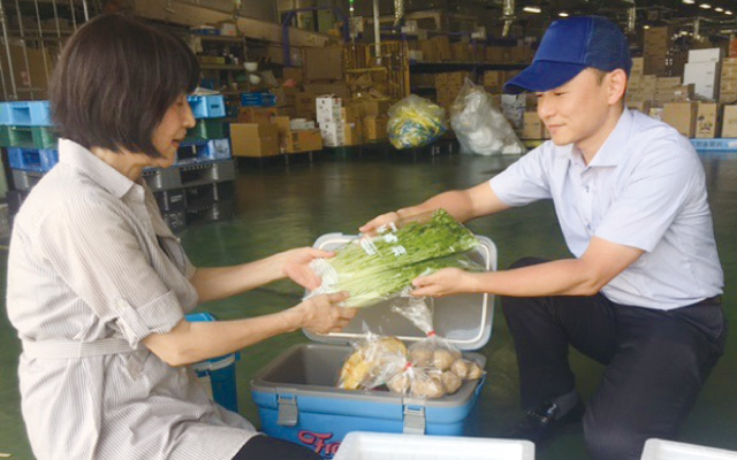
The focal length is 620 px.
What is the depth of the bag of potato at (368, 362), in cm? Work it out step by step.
Edge pixels: (338, 387), (399, 339)
Real size ≈ 22.0 cm
Size in the image = sqrt((399 - 338)^2 + (387 - 339)^2) = 78 px
Distance = focal length * real size / size in the image = 620 * 22.0 / 78 = 174.9 cm
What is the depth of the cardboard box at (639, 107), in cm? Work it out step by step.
Edge pixels: (627, 103), (650, 109)
Real size ≈ 36.7 cm
Size in the image = sqrt((650 - 627)^2 + (109 - 103)^2) = 24 px
Distance = focal length * real size / size in the image = 620 * 36.7 / 24 = 948.1 cm
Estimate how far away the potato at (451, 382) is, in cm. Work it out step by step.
Edge pixels: (450, 370), (450, 394)
Real size ≈ 6.5 cm
Size in the image = 394 - 370 = 24 px
Distance = focal length * real size / size in the image = 620 * 6.5 / 24 = 167.9 cm
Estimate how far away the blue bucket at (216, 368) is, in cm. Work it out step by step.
Edge pixels: (209, 313), (223, 407)
Real size ≈ 29.3 cm
Size in the image = sqrt((223 - 209)^2 + (407 - 313)^2) = 95 px
Distance = focal length * real size / size in the image = 620 * 29.3 / 95 = 191.2 cm
